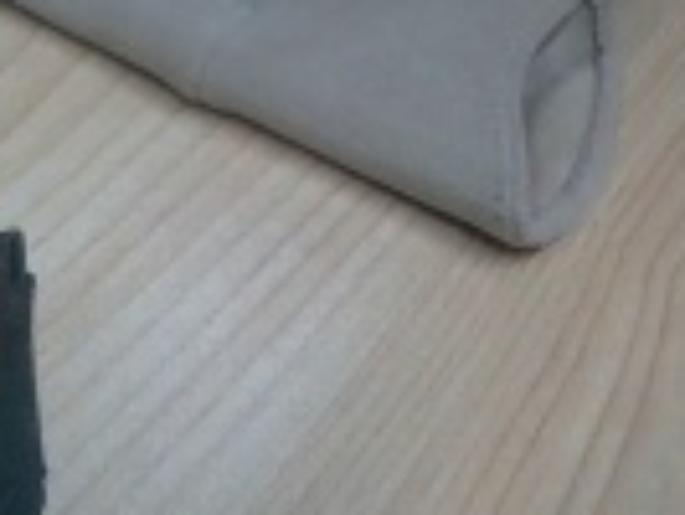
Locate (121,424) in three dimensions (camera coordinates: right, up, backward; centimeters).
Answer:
(-2.7, -2.1, -13.9)

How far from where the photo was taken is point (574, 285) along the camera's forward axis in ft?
0.535

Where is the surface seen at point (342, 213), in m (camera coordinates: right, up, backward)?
(0.000, 0.006, -0.168)

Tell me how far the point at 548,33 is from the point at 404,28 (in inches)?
1.00

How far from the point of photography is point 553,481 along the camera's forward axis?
0.461 feet

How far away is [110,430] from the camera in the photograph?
0.455ft

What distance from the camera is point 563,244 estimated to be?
6.65 inches

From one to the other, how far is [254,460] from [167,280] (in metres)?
0.031

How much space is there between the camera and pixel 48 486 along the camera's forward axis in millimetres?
132

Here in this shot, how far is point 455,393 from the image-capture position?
0.148 metres

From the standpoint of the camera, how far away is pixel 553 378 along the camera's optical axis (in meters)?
0.152

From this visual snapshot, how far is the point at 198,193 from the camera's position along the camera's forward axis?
167 mm

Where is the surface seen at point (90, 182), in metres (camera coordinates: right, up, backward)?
(-0.037, 0.011, -0.166)

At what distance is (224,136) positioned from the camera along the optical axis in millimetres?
176
